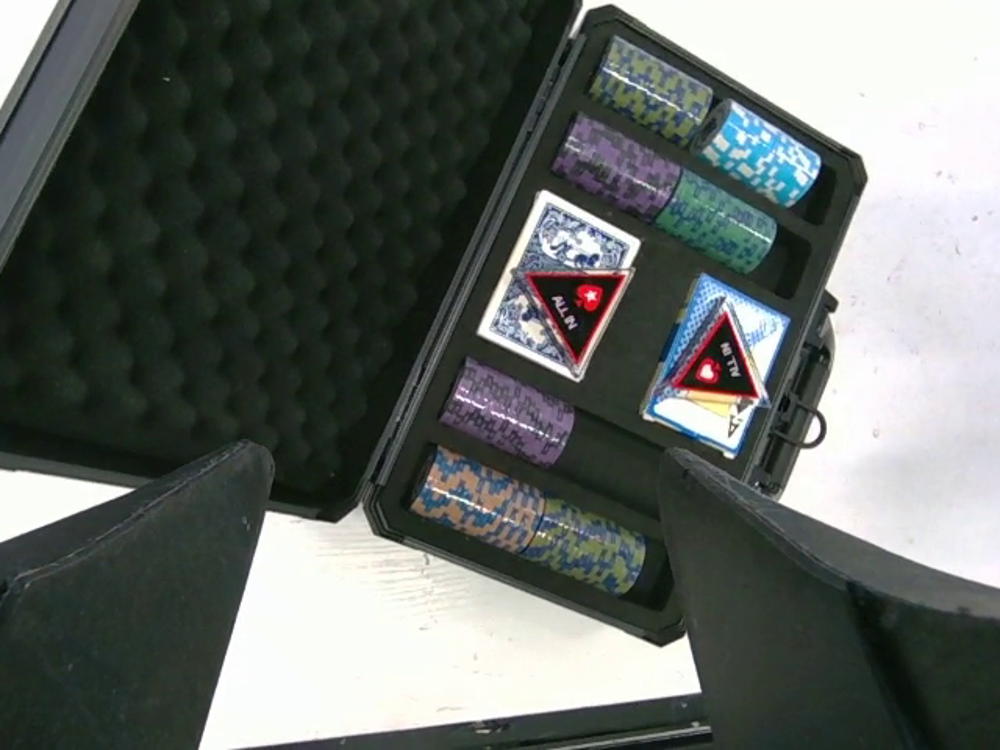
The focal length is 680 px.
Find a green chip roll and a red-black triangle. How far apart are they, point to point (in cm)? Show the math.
Green chip roll: pixel (710, 219), depth ≈ 38.8 cm
Red-black triangle: pixel (577, 296), depth ≈ 37.6 cm
Gap in the image plane ≈ 9.1 cm
Depth gap = 38.8 - 37.6 = 1.2 cm
Total distance = √(gap in the image plane² + depth gap²) = √(9.1² + 1.2²) = 9.2 cm
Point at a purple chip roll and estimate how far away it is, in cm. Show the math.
Position in the image: (499, 410)
Opposite edges: (454, 389), (566, 441)
Apparent size = √((566 - 454)² + (441 - 389)²) = 123 px
True size ≈ 6.8 cm
Distance = focal length × true size / apparent size = 680 × 6.8 / 123 = 37.6 cm
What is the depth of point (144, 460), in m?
0.274
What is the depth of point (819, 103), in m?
0.482
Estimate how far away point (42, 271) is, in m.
0.217
